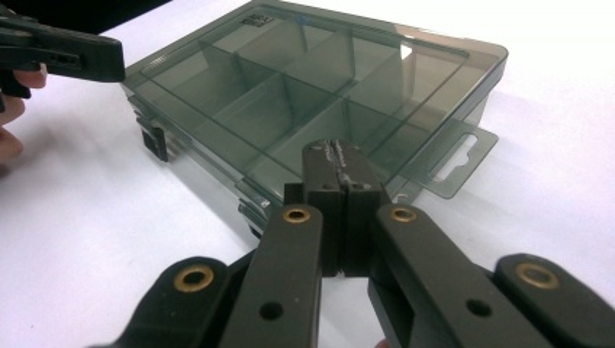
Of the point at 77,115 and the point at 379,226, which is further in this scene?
the point at 77,115

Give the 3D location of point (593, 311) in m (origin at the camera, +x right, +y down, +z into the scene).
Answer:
(0.045, 0.022, 0.049)

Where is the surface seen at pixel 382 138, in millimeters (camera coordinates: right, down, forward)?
(34, -16, 141)

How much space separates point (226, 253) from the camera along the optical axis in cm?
16.0

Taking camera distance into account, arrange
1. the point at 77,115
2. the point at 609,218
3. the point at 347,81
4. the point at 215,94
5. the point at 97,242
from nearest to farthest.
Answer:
the point at 609,218 → the point at 97,242 → the point at 215,94 → the point at 347,81 → the point at 77,115

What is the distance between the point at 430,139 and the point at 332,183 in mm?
68

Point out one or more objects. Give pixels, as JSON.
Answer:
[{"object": "box", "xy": [305, 80]}]

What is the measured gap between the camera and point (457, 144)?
136 millimetres

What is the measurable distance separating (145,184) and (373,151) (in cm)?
14.9

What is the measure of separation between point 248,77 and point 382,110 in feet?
0.345

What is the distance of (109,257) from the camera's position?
0.562ft

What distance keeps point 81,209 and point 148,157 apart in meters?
0.052

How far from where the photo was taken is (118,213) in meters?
0.191

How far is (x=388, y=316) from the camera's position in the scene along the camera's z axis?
69 mm

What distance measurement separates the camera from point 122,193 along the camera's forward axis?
201mm

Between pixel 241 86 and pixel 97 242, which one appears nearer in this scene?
pixel 97 242

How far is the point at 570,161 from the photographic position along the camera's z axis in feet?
0.524

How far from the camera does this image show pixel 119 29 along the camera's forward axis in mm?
414
